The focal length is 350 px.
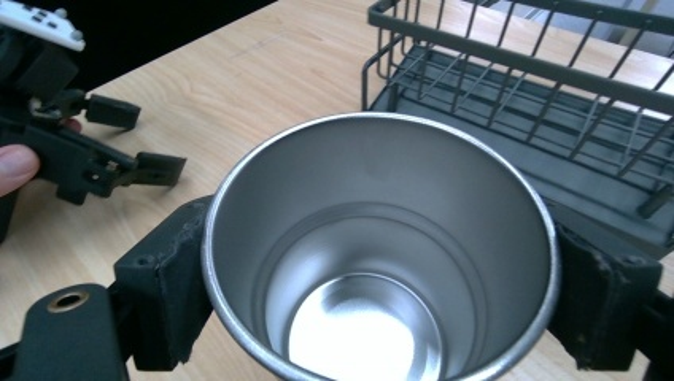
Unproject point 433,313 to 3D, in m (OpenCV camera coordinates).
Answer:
(0.033, 0.042, 0.118)

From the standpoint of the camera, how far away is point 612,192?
9.10 inches

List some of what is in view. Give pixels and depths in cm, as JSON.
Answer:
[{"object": "shiny steel cup", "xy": [382, 262], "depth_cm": 12.9}]

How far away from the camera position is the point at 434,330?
11.4cm

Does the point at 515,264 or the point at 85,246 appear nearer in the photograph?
the point at 515,264

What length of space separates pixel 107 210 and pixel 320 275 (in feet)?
0.74

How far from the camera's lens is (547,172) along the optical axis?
24.6 centimetres

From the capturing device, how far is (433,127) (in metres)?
0.10

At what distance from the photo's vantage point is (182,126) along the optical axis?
0.33m

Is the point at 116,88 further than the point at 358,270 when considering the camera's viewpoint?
Yes

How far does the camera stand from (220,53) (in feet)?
1.34

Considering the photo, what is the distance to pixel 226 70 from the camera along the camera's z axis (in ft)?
1.26

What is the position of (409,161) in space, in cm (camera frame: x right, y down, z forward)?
(2.2, -0.9, 10.3)

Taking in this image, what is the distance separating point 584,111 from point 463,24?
0.675 feet

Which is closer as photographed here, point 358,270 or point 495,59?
point 358,270

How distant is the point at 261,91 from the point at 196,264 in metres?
0.31

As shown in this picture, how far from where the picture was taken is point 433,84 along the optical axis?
29.1 centimetres

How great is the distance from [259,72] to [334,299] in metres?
0.31
